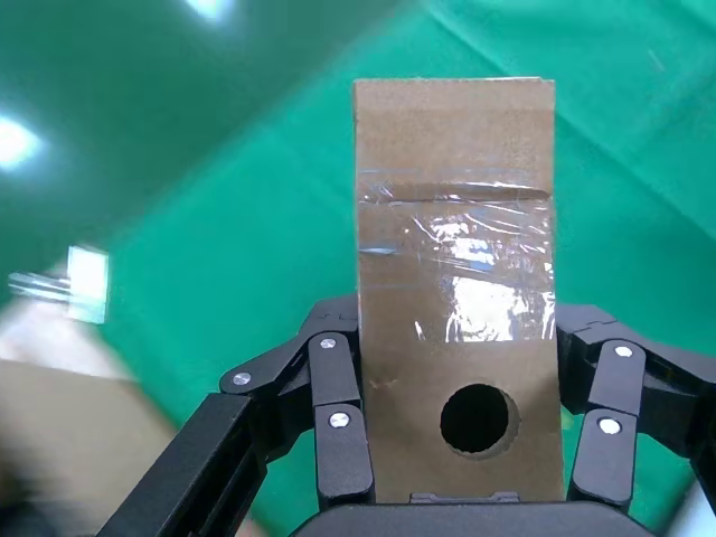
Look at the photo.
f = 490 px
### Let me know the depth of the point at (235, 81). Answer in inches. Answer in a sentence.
The point at (235, 81) is at a depth of 22 inches.

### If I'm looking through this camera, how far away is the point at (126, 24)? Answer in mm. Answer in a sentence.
The point at (126, 24) appears at a camera distance of 582 millimeters.

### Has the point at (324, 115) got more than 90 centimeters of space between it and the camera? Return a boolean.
False

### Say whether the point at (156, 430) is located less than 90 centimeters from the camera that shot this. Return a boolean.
True

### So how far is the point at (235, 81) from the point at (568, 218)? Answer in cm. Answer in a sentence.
Taking depth into account, the point at (235, 81) and the point at (568, 218) are 41 centimeters apart.

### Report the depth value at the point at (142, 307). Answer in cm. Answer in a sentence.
The camera is separated from the point at (142, 307) by 50 centimeters.

